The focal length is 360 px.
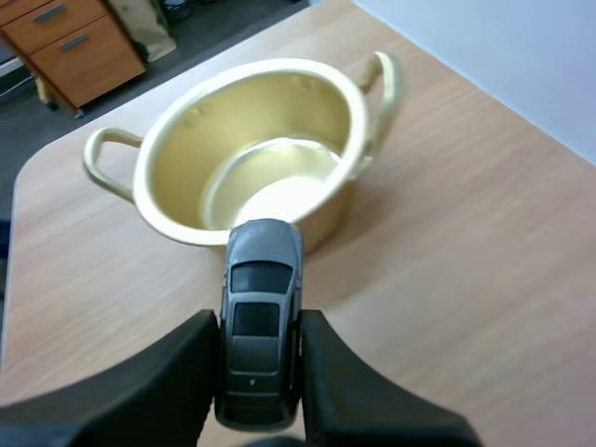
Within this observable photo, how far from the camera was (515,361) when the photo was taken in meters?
0.192

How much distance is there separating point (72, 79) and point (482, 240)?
7.123 feet

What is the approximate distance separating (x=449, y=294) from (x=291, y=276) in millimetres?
145

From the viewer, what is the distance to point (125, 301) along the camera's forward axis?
0.914 ft

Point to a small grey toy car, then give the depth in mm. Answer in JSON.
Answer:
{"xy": [259, 318], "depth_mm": 107}

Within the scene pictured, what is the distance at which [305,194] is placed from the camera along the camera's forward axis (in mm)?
281

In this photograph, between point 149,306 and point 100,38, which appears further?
point 100,38

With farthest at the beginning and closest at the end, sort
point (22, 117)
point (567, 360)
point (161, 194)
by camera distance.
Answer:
point (22, 117)
point (161, 194)
point (567, 360)

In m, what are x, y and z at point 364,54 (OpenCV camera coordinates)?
(0.065, -0.174, 0.360)

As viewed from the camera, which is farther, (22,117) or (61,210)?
(22,117)

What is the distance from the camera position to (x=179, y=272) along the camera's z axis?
280 millimetres

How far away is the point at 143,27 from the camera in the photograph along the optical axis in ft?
6.371

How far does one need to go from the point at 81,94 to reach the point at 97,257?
1.982 meters

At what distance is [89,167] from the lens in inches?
9.23

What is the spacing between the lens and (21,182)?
1.324ft

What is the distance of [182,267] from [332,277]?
119mm

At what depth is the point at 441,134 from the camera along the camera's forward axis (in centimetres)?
28.4

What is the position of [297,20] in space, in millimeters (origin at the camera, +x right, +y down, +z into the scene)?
(-3, -246, 427)
